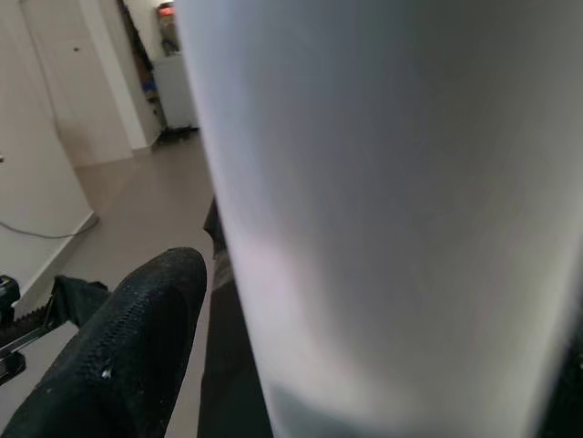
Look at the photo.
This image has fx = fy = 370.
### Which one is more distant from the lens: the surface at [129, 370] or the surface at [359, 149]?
surface at [129, 370]

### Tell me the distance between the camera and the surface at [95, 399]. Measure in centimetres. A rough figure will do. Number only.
6

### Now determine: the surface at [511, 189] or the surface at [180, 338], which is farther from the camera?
surface at [180, 338]

